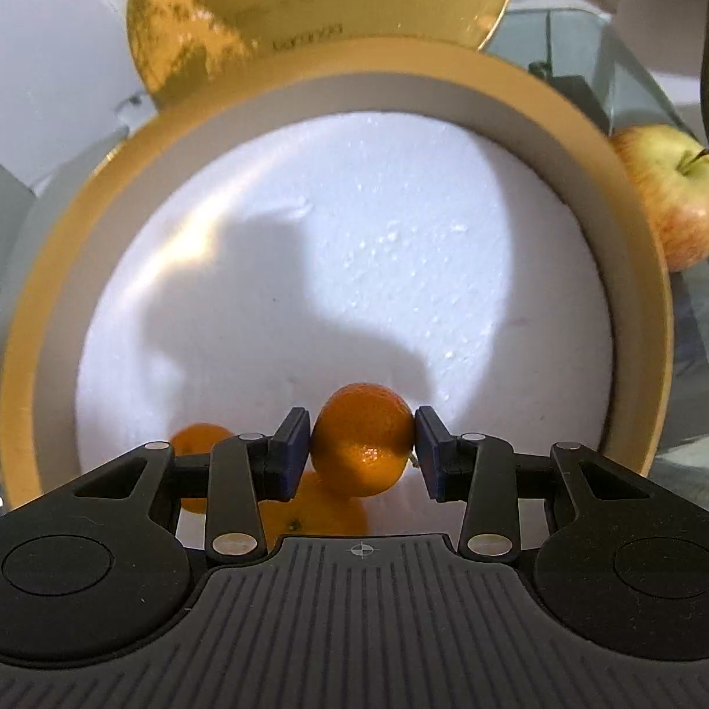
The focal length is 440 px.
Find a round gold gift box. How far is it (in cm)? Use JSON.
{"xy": [455, 84], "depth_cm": 23.0}
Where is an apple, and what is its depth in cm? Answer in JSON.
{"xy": [681, 184], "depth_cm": 15.7}
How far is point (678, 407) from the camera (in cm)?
21.8
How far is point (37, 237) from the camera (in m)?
0.46
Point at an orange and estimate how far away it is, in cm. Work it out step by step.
Location: (362, 435)
Edges: (342, 494), (381, 386)
Size in the image = √((381 - 342)² + (494 - 386)²) = 115 px
Real size ≈ 3.7 cm
Distance from the camera = focal length · real size / size in the image = 440 · 3.7 / 115 = 14.2 cm
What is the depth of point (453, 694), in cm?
3.2
